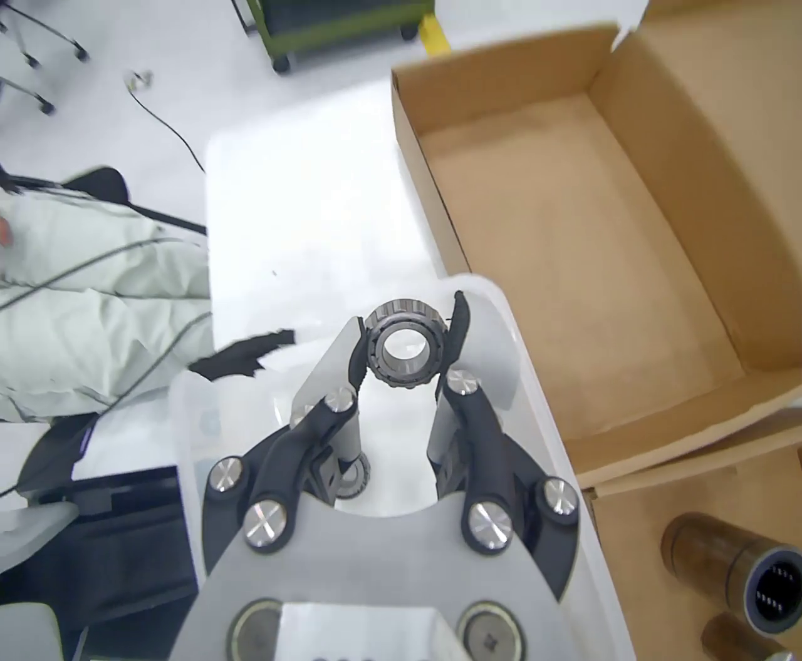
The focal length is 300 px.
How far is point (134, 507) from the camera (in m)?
0.544
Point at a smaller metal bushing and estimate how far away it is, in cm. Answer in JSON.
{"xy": [396, 315], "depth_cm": 12.0}
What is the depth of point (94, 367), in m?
0.408
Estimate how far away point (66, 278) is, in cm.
43.6
